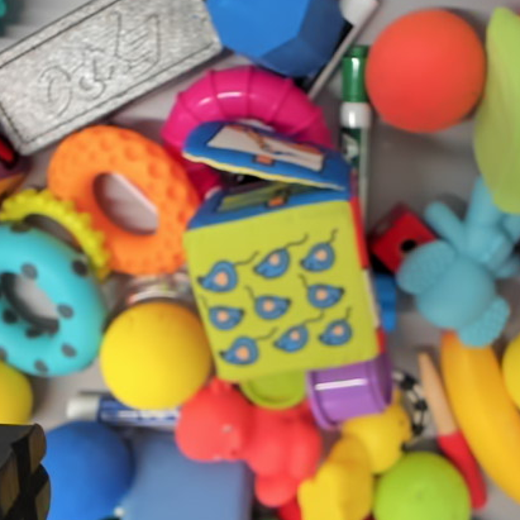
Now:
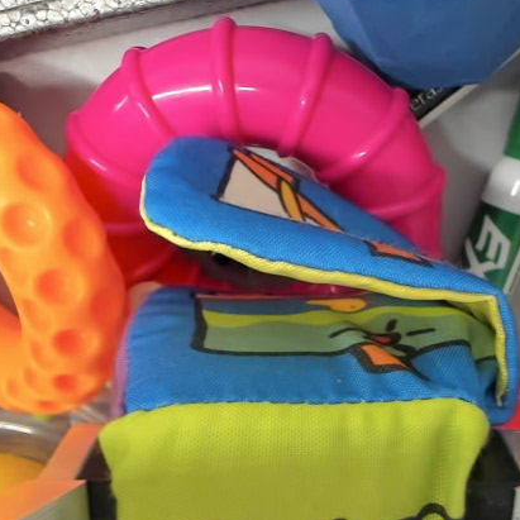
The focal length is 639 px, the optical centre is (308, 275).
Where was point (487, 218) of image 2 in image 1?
[344, 133]
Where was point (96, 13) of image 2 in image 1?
[147, 90]
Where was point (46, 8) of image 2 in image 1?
[126, 93]
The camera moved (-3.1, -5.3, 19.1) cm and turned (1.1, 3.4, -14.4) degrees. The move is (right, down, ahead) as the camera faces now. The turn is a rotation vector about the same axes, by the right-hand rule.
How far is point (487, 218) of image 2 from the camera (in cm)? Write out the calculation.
Match in image 1: (344, 133)
Lens distortion: small
With the camera's turn undone = (344, 133) rotated by (-1.1, -3.4, 14.4) degrees = (339, 155)
Disparity in x = 339 - 487 = -148 px
Pixels from centre = 339 - 308 = 31 px
Depth = (focal length * move right - pixels from centre * move ahead) / disparity = (639 * (-3.1) - 31 * 19.1) / (-148) = (-1980.9 - 592.1) / (-148) = -2573 / (-148) = 17.4 cm
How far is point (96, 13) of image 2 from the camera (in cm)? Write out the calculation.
Match in image 1: (147, 90)
Lens distortion: small
With the camera's turn undone = (147, 90) rotated by (-1.1, -3.4, 14.4) degrees = (158, 61)
Disparity in x = 158 - 96 = 62 px
Pixels from centre = 158 - 308 = -150 px
Depth = (focal length * move right - pixels from centre * move ahead) / disparity = (639 * (-3.1) - (-150) * 19.1) / 62 = (-1980.9 - (-2865)) / 62 = 884.1 / 62 = 14.3 cm
